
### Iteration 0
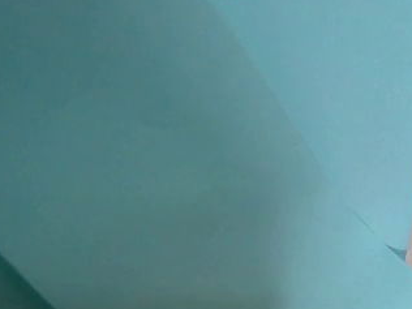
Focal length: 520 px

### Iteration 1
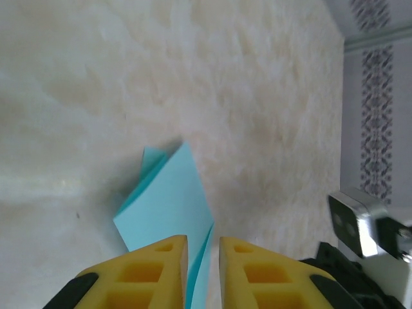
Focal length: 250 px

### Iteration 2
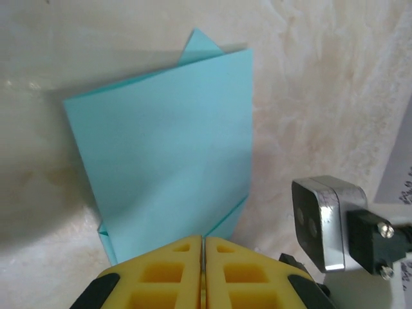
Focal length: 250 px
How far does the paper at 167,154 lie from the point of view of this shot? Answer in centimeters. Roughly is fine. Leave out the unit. 12
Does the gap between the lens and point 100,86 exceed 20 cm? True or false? false
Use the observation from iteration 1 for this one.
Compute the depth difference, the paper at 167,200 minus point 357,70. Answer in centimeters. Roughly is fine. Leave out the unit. -52
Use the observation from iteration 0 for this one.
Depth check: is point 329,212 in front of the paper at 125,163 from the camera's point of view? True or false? false
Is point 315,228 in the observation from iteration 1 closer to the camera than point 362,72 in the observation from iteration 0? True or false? false
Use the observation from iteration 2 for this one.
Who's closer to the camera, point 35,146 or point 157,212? point 35,146
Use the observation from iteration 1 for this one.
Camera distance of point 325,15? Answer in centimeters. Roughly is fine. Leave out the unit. 56
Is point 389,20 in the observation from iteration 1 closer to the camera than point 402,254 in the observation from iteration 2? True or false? false
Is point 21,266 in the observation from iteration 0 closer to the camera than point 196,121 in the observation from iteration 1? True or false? true
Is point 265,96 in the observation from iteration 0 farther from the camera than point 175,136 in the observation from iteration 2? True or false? false
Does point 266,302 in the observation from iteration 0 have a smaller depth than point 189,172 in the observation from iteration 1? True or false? true
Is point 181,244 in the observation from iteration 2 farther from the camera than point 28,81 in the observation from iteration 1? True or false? false
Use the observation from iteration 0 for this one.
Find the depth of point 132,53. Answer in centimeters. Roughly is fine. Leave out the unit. 5
